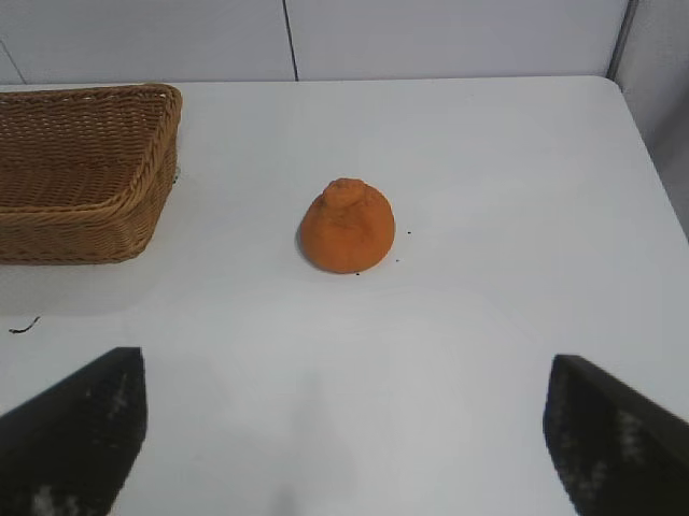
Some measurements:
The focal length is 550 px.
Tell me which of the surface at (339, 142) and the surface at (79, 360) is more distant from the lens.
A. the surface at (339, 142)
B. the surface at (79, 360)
A
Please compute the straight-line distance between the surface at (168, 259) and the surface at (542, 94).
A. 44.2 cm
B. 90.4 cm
A
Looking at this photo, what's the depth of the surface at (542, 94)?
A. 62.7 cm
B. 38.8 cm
A
